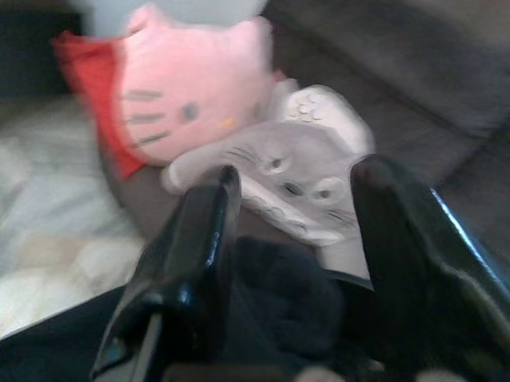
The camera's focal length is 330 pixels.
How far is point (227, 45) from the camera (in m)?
0.790
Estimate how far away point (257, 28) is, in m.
0.875
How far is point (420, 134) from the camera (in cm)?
88.7
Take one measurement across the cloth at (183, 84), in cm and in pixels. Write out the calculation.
Physical size ≈ 39.4 cm
Endpoints: (120, 83), (273, 86)
Size in pixels = √((273 - 120)² + (86 - 83)²) = 153 px
